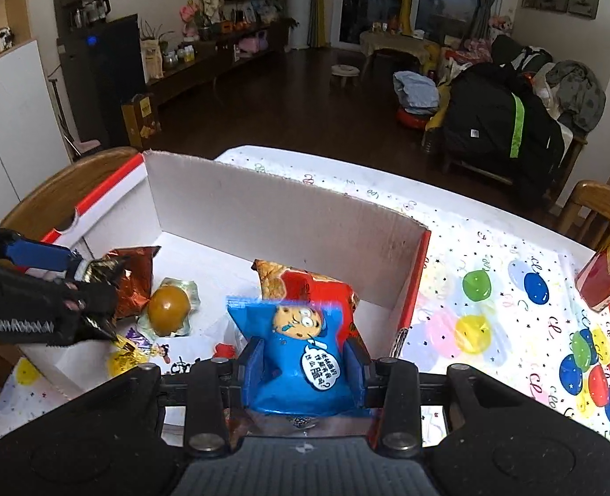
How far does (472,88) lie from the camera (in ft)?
4.64

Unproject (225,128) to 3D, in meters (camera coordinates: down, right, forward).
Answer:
(-0.837, -0.551, 2.153)

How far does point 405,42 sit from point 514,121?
2172 mm

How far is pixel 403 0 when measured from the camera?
3315mm

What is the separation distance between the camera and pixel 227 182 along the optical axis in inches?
11.34

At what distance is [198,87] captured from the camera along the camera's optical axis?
2.71 m

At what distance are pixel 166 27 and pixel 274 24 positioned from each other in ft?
5.18

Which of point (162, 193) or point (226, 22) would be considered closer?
point (162, 193)

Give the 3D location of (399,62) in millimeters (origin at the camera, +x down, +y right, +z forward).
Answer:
(-1963, 995, 3000)

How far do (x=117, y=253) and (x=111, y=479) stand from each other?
0.26 metres

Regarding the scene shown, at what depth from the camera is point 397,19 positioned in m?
3.50

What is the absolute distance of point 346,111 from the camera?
241.0 centimetres

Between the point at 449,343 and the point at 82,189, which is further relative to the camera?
the point at 82,189

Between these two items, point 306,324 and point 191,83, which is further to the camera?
point 191,83

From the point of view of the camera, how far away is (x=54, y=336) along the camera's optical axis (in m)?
0.11

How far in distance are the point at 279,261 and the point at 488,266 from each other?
0.25 meters

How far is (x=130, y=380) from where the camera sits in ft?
0.25

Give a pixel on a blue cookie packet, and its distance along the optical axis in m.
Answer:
(303, 360), 0.129 m

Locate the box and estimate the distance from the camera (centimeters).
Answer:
[285, 219], 28.9 centimeters
